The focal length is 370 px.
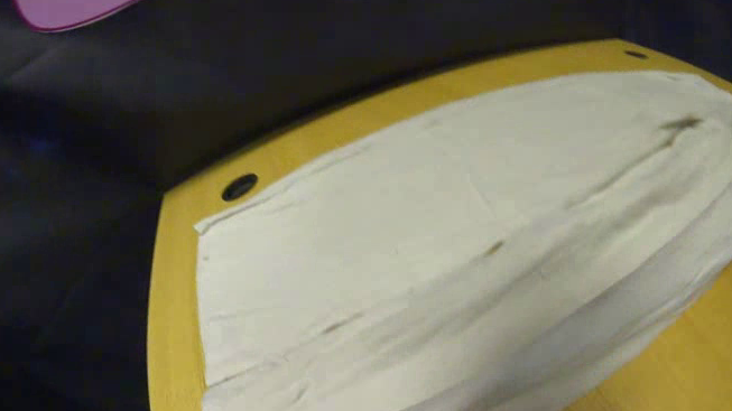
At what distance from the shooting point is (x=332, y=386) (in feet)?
0.598

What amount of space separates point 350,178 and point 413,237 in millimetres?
117

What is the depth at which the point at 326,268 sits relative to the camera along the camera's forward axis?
25.9 cm

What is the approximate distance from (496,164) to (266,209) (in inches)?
8.77

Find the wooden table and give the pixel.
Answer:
[717,383]

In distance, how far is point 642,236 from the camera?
0.215 meters

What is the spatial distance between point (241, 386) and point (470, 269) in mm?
174

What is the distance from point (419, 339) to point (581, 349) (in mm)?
96

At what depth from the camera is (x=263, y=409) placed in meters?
0.176

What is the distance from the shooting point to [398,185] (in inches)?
12.73

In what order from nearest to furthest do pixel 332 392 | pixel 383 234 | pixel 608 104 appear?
pixel 332 392
pixel 383 234
pixel 608 104

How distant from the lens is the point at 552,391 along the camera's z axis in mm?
147

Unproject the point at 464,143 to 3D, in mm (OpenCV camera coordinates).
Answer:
(100, -76, 360)

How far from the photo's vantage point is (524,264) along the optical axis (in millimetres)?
217

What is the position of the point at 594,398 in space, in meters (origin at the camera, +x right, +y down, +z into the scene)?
(0.128, 0.110, 0.139)

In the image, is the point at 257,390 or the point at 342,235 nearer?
the point at 257,390

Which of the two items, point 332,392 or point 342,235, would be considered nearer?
point 332,392

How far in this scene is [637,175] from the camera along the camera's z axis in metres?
0.259
